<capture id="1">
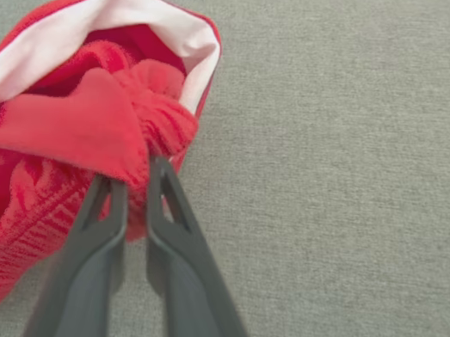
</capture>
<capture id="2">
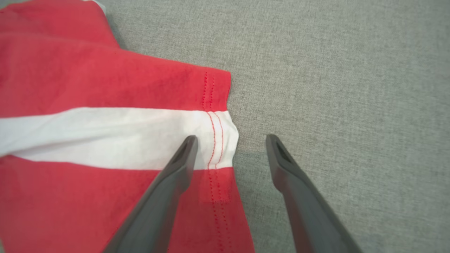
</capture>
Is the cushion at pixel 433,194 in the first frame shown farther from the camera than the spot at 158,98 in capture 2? Yes.
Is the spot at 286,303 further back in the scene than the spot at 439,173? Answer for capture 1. No.
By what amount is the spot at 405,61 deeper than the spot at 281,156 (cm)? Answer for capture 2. 3.9
